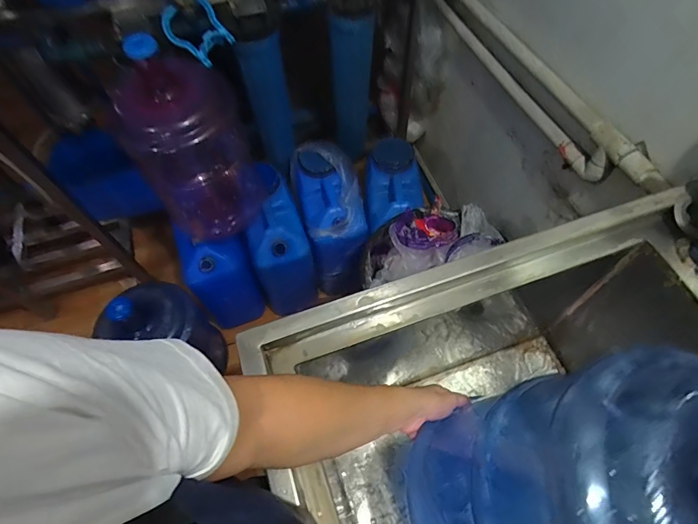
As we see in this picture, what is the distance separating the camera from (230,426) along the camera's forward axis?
11.81 inches

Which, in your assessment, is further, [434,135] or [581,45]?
[434,135]

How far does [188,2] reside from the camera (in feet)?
2.833

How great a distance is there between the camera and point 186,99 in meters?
0.832

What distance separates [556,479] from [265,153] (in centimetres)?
145.1

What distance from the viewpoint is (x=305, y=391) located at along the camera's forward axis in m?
0.406

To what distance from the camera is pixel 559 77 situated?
904 millimetres

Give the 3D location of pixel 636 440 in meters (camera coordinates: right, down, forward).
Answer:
(0.199, 0.123, 0.283)

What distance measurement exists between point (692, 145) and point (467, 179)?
2.843 feet

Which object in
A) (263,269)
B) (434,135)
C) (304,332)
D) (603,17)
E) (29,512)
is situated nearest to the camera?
(29,512)

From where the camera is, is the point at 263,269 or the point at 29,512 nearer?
the point at 29,512

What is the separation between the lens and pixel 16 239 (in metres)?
1.463

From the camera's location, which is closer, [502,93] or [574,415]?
[574,415]

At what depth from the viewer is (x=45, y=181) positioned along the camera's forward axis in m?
1.060

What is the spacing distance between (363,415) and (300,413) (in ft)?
0.253

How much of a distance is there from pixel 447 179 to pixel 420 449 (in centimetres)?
125.9

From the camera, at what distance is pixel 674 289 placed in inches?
21.82

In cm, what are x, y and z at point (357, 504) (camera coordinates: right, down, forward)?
(1.6, 44.9, 76.1)

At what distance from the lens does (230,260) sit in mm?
1148

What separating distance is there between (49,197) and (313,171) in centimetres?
71.5

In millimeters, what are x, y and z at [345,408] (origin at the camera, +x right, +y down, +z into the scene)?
(-4, 152, 425)

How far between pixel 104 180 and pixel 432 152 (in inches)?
48.61

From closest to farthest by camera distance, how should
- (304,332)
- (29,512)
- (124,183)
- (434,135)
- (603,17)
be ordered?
(29,512) → (304,332) → (603,17) → (124,183) → (434,135)
